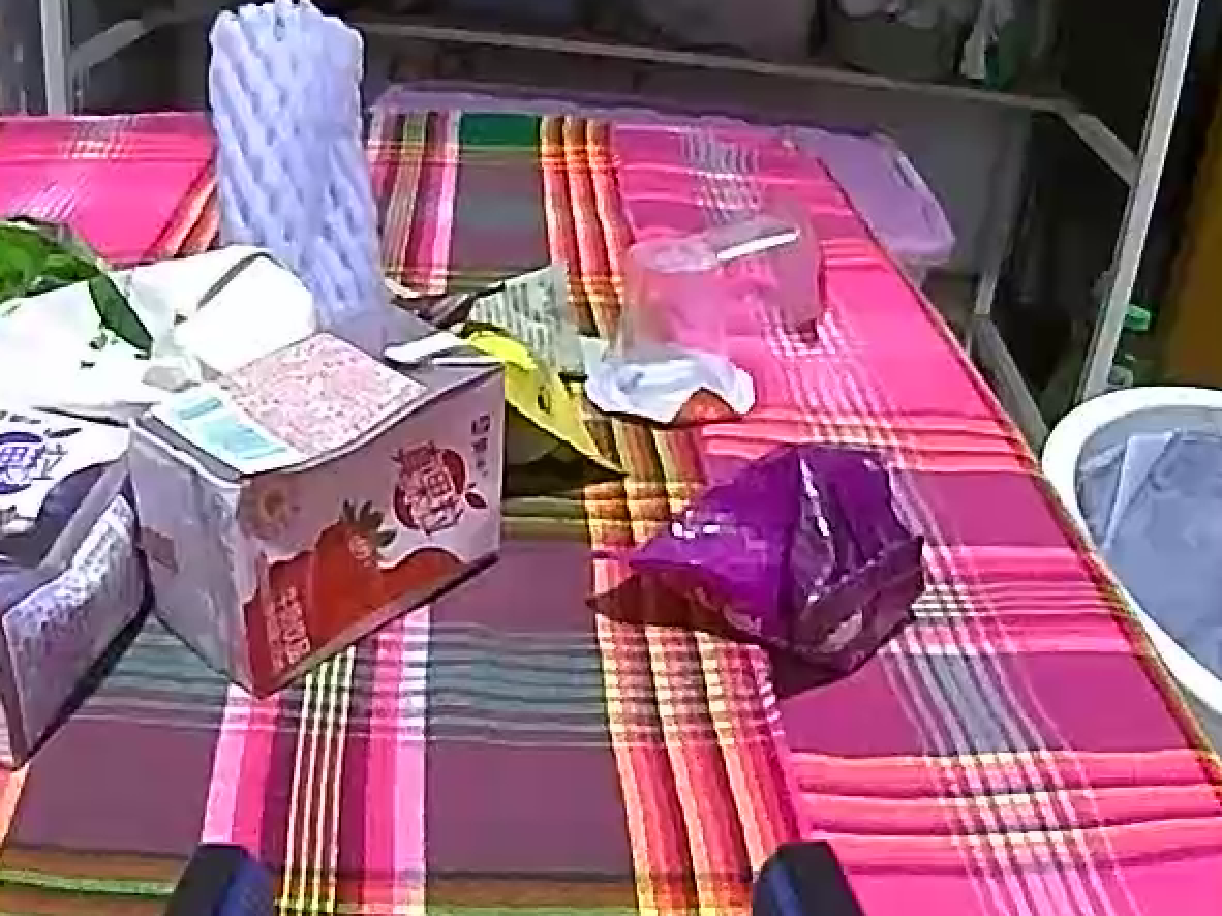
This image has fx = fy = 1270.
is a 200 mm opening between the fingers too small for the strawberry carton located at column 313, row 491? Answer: No
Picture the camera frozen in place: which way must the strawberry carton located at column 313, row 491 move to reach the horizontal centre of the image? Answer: Right
